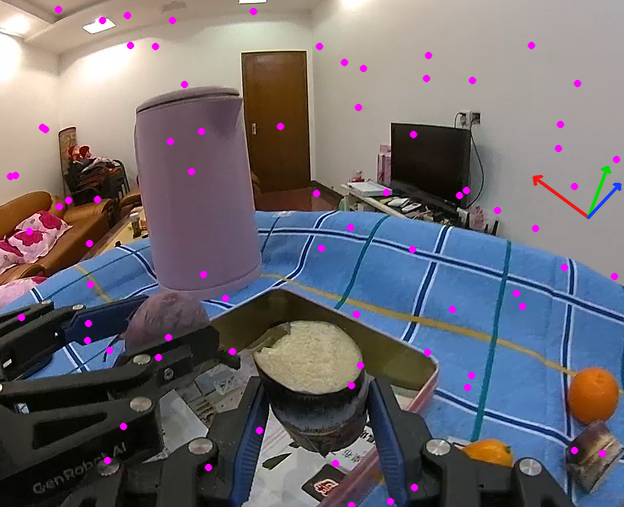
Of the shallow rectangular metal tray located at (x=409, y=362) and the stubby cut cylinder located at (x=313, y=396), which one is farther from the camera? shallow rectangular metal tray
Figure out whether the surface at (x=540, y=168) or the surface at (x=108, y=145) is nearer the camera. surface at (x=540, y=168)
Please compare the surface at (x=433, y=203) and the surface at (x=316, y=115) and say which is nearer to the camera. surface at (x=433, y=203)
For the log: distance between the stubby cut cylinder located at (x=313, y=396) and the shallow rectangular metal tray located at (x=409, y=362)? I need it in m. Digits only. 0.12
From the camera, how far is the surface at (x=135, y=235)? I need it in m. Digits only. 1.63
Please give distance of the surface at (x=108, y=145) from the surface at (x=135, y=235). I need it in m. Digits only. 2.87
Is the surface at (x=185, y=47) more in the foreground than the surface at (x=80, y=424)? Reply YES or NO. NO
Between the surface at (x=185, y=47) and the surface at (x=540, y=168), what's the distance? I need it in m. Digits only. 4.23
